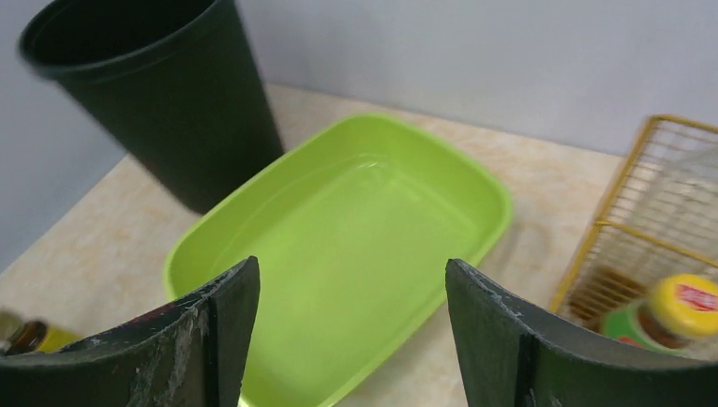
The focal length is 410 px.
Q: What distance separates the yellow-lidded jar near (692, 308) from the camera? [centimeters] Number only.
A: 20.2
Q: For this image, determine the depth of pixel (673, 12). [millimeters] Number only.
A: 398
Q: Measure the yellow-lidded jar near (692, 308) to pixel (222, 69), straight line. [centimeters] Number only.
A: 44.6
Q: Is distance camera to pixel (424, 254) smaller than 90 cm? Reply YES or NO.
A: YES
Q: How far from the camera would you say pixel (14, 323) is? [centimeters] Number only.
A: 38.1
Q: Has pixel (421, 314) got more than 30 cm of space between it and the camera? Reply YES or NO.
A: YES
